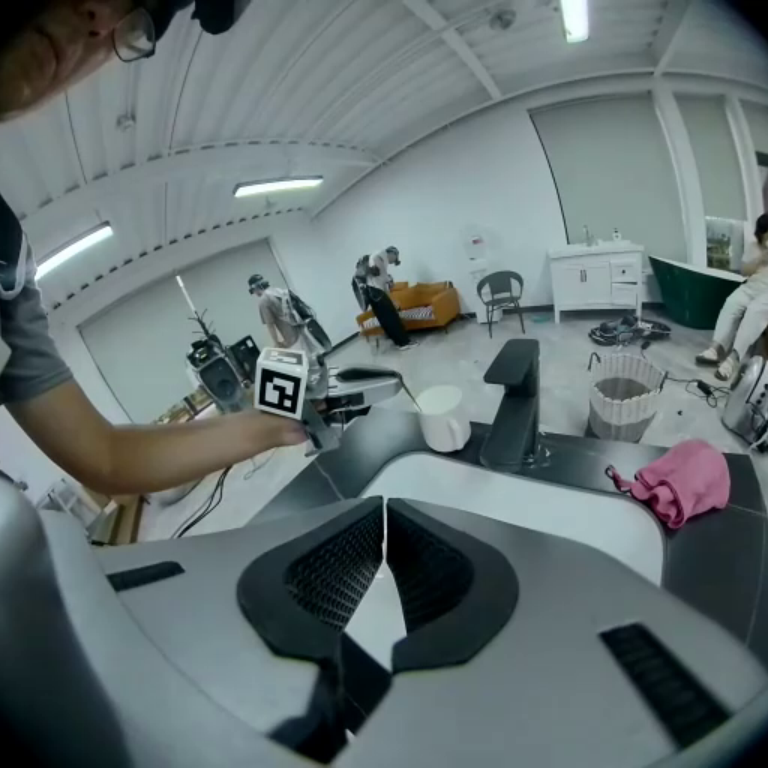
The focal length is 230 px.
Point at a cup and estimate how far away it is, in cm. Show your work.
Location: (446, 428)
Edges: (420, 425), (462, 414)
Apparent span = sqrt((462 - 420)**2 + (425 - 414)**2) = 43 px
True span ~ 7.0 cm
Depth = focal length * true span / apparent span = 230 * 7.0 / 43 = 37.4 cm
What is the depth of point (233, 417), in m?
0.30
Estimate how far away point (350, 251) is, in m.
3.79
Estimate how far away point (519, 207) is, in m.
2.07
